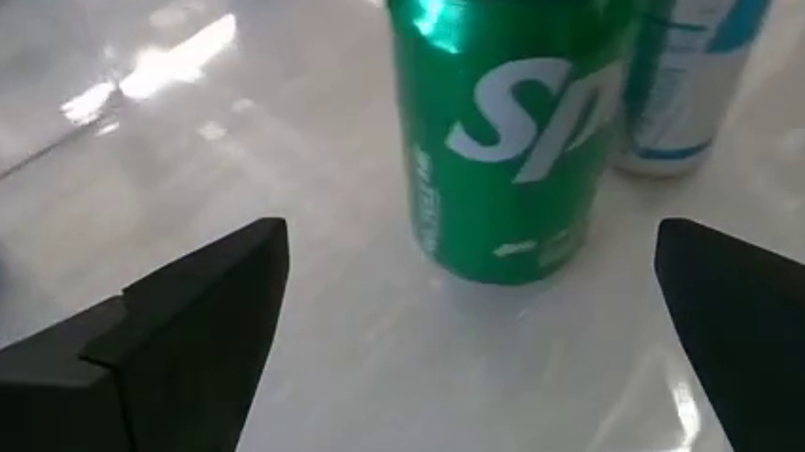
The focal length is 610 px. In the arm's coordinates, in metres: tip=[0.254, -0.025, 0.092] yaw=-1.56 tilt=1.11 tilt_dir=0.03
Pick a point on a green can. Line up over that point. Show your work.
Green can: pixel (514, 80)
Spot straight below the gripper: (479, 443)
Gap right in the image: about 0.011 m
Gap up in the image: about 0.047 m
Image right, in the arm's axes = (cos(yaw), sin(yaw)) = (cos(-1.56), sin(-1.56)) = (0.011, -1.000)
Image up, in the arm's axes = (-sin(yaw), cos(yaw)) = (1.000, 0.011)
Move = gap right * image right + gap up * image up = 0.011 * (0.011, -1.000) + 0.047 * (1.000, 0.011) = (0.047, -0.010) m
New position = tip + move = (0.254, -0.025) + (0.047, -0.010) = (0.301, -0.035) m
Distance to move = sqrt(0.047^2 + (-0.010)^2) = 0.048 m
Lined up to begin with (within 0.02 m)? 0.048 >= 0.02, so no
